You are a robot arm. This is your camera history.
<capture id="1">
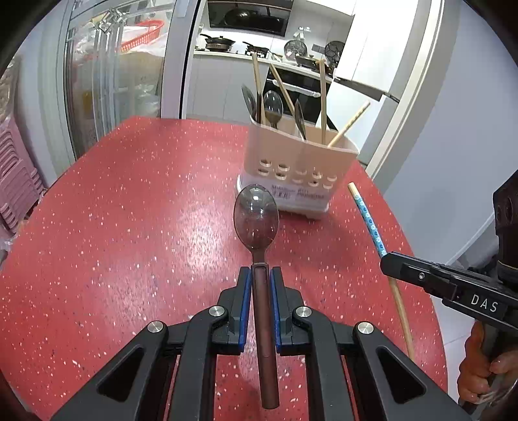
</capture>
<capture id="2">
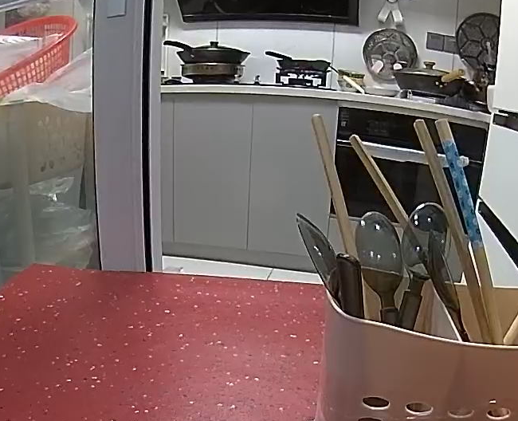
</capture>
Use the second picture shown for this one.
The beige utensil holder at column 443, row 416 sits twenty-three centimetres from the camera.
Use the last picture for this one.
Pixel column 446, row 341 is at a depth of twenty-two centimetres.
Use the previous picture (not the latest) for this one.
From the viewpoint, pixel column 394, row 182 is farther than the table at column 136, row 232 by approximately twenty-eight centimetres.
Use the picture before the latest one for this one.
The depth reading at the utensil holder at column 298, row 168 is twenty-five centimetres.
